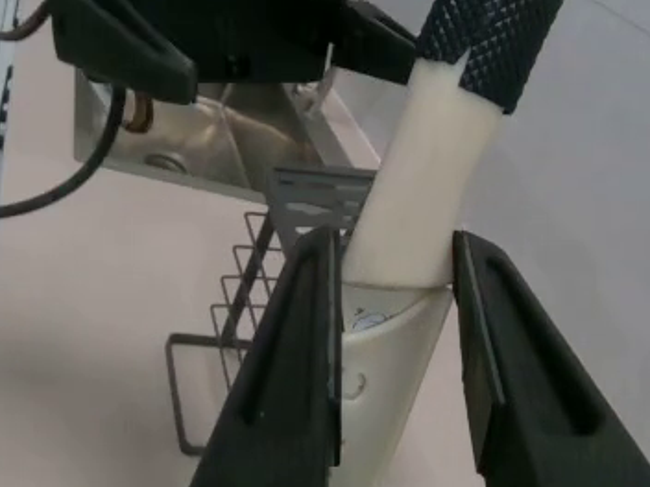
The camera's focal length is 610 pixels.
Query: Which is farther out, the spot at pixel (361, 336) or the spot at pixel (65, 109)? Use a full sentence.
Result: From the camera's viewpoint, the farther of the spot at pixel (361, 336) and the spot at pixel (65, 109) is the spot at pixel (65, 109).
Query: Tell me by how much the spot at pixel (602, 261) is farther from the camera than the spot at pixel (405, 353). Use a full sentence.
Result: Seen from the camera, the spot at pixel (602, 261) lies further off than the spot at pixel (405, 353) by about 53.5 cm.
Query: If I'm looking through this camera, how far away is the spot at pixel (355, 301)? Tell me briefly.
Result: The depth of the spot at pixel (355, 301) is 10.8 cm.
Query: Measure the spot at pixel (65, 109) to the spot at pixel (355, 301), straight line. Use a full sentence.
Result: The spot at pixel (65, 109) and the spot at pixel (355, 301) sit about 77.6 cm from each other.
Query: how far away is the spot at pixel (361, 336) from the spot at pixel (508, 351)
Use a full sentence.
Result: From the spot at pixel (508, 351) to the spot at pixel (361, 336) it is 3.0 cm.
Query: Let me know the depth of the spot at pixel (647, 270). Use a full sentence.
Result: The range from the camera to the spot at pixel (647, 270) is 60.3 cm.
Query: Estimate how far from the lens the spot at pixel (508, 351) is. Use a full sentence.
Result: Seen from the camera, the spot at pixel (508, 351) lies at a depth of 8.6 cm.
